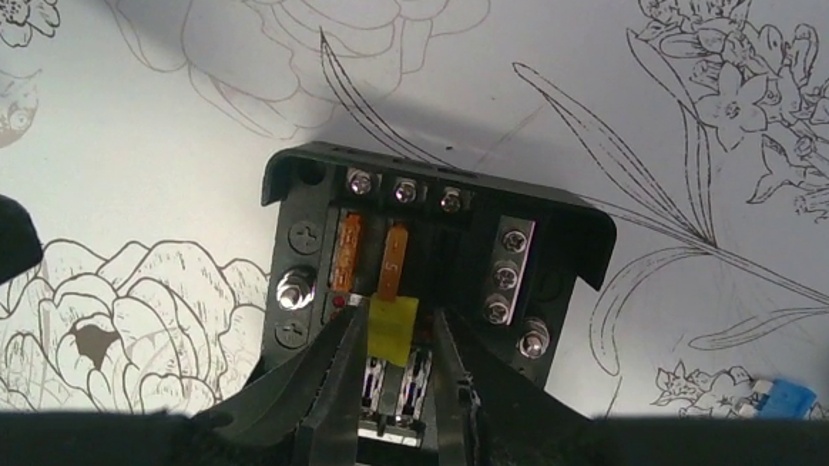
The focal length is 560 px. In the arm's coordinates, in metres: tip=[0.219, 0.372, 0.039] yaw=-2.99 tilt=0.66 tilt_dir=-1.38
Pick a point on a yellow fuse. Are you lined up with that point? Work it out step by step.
Yellow fuse: pixel (390, 327)
Spot straight below the gripper: (384, 320)
Error right in the image ≈ 0.002 m
Error up in the image ≈ -0.001 m
Image right, in the arm's axes = (cos(yaw), sin(yaw)) = (cos(-2.99), sin(-2.99)) = (-0.989, -0.151)
Image up, in the arm's axes = (-sin(yaw), cos(yaw)) = (0.151, -0.989)
Move = error right · image right + error up · image up = 0.002 · (-0.989, -0.151) + (-0.001) · (0.151, -0.989) = (-0.002, 0.001) m
New position = tip + move = (0.219, 0.372) + (-0.002, 0.001) = (0.217, 0.373) m
Length of the move = √((-0.002)² + 0.001²) = 0.002 m
Lined up (within 0.02 m)? 0.002 < 0.02, so yes
